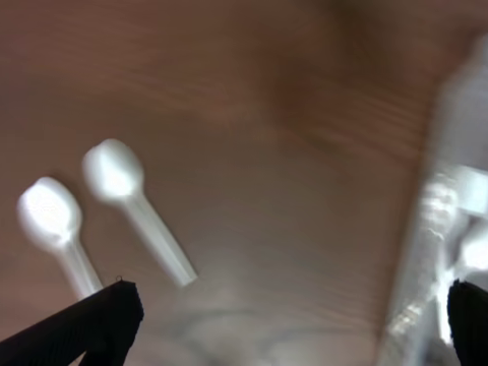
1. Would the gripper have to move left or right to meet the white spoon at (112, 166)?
Left
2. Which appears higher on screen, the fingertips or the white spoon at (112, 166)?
The white spoon at (112, 166)
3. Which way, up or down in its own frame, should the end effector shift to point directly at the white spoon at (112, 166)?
Down
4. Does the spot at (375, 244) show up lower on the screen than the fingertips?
No
